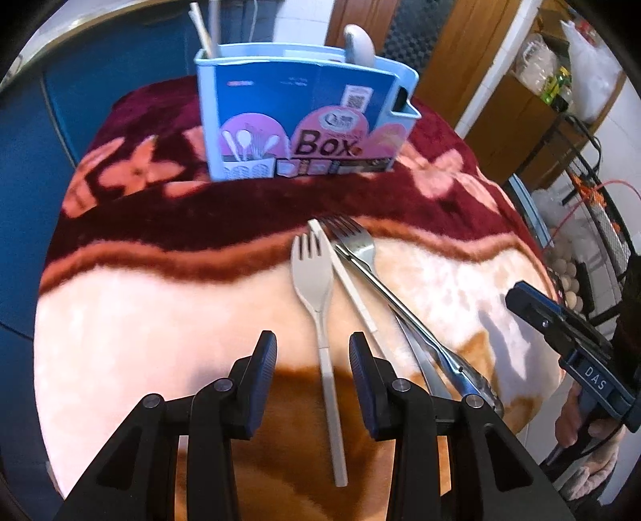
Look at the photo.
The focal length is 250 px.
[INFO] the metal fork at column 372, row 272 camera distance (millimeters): 170
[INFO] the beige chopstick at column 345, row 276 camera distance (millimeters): 162
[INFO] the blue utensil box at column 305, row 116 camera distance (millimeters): 149
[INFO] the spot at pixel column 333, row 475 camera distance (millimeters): 110
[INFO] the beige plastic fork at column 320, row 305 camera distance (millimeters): 152
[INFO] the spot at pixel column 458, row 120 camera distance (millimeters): 1067
